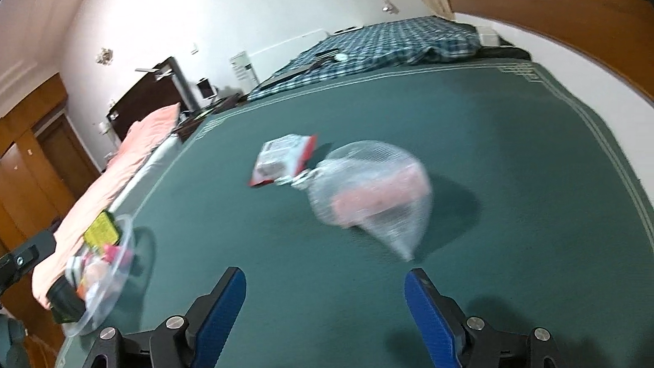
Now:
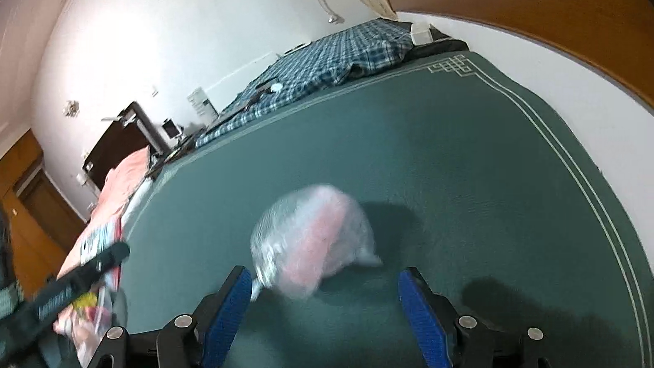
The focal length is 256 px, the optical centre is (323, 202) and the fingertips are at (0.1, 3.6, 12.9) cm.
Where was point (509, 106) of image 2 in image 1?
[574, 116]
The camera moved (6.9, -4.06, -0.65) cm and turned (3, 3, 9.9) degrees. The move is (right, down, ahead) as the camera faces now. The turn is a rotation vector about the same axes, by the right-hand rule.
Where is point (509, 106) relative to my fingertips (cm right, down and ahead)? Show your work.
Same point in image 1: (574, 116)
Lens distortion: too large to triangulate
Estimated depth ≈ 21.0 cm
Right of the camera ≈ 20.4 cm
Down from the camera ≈ -10.5 cm
From the fingertips = (right, down, depth) − fingertips = (20.4, -10.5, 21.0) − (0.1, 3.6, 12.9) = (20.3, -14.1, 8.1) cm
Between the fingers? no
